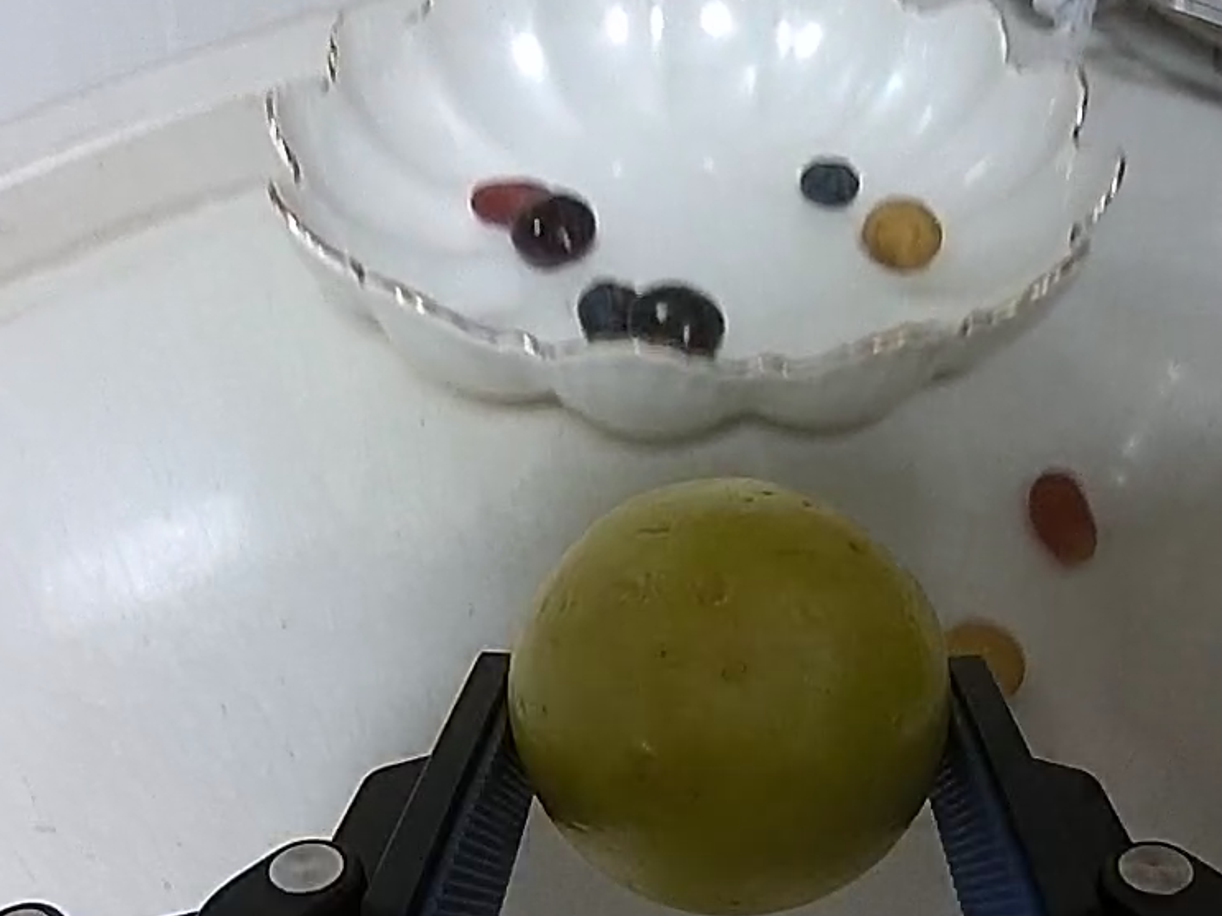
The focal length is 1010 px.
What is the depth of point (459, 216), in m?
0.36
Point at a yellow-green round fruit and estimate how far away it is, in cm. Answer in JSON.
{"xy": [726, 671], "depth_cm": 8.9}
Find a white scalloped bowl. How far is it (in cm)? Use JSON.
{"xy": [671, 92], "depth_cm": 42.7}
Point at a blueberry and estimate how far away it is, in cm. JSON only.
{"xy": [553, 234], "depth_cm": 33.4}
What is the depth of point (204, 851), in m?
0.21
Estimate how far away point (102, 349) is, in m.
0.32
